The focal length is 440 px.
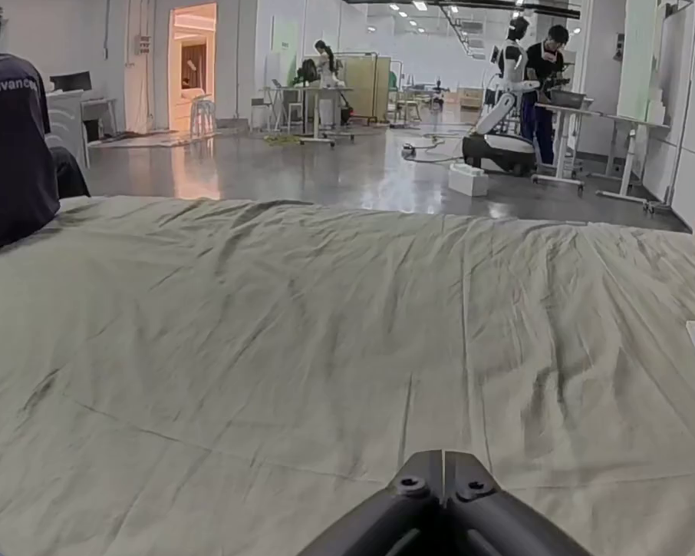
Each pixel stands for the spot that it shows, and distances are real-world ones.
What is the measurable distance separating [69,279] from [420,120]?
644.4cm

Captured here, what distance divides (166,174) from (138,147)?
7.153 ft

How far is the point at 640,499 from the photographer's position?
267 mm

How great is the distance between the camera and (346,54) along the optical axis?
6602 mm

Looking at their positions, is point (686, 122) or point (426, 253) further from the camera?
point (686, 122)

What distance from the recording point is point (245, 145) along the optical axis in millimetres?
5665

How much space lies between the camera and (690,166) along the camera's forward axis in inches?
92.55

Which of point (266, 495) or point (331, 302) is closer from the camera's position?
point (266, 495)

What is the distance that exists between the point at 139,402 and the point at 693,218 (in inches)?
125.53

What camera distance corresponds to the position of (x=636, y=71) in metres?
3.061

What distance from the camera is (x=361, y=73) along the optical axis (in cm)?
651.3

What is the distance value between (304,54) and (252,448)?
301.89 inches

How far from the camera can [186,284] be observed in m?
0.663

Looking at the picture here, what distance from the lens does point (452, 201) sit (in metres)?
3.054

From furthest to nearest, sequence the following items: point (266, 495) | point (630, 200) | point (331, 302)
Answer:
point (630, 200) → point (331, 302) → point (266, 495)

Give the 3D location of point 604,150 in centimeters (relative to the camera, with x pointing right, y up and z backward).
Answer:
(306.1, 157.1, -448.0)

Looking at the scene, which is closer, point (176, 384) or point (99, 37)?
point (176, 384)

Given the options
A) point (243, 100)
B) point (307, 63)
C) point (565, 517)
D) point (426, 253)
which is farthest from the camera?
point (243, 100)

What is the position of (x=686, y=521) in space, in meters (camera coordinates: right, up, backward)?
(0.254, -0.200, -0.235)

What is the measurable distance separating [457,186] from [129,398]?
3150 millimetres

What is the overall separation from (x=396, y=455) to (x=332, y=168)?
4.091 m

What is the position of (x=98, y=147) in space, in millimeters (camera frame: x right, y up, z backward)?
(-4137, 2026, -6277)

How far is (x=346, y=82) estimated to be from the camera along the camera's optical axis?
21.676ft
